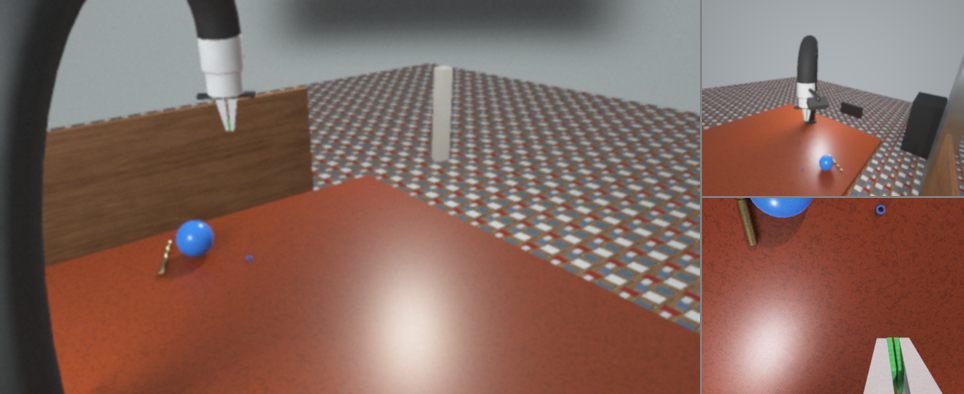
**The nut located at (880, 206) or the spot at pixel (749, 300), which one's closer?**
the nut located at (880, 206)

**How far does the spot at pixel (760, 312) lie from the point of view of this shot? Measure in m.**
0.417 m

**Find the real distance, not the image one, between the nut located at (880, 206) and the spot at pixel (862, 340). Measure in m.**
0.192 m

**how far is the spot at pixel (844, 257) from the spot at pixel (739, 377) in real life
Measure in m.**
0.258 m

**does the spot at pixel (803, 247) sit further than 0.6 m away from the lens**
no

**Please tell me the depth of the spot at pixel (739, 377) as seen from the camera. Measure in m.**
0.482 m

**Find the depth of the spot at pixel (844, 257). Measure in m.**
0.364 m

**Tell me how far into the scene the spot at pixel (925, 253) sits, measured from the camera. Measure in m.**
0.350 m

